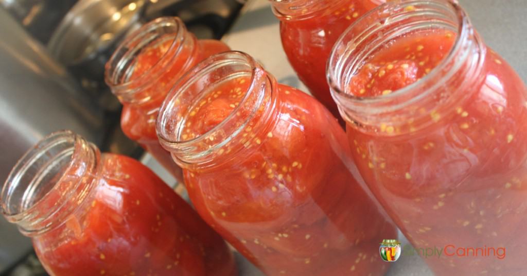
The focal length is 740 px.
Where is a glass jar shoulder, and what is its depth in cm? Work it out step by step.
Position in the image: (279, 164)
Endpoints: (196, 206), (338, 125)
Apparent size = sqrt((338 - 196)^2 + (206 - 125)^2) = 163 px
Physical size ≈ 8.8 cm
Distance = focal length * physical size / apparent size = 740 * 8.8 / 163 = 40.0 cm
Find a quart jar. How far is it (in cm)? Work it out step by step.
Position in the image: (154, 77)
Endpoints: (135, 140), (171, 17)
Apparent size = sqrt((171 - 135)^2 + (140 - 17)^2) = 128 px
Physical size ≈ 9.1 cm
Distance = focal length * physical size / apparent size = 740 * 9.1 / 128 = 52.6 cm
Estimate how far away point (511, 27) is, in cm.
49.9
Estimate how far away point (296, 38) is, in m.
0.451
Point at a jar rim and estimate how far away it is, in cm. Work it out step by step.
Position in the image: (183, 89)
Endpoints: (163, 147), (256, 61)
Apparent size = sqrt((256 - 163)^2 + (147 - 61)^2) = 127 px
Physical size ≈ 7.2 cm
Distance = focal length * physical size / apparent size = 740 * 7.2 / 127 = 42.0 cm
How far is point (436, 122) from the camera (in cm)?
34.3
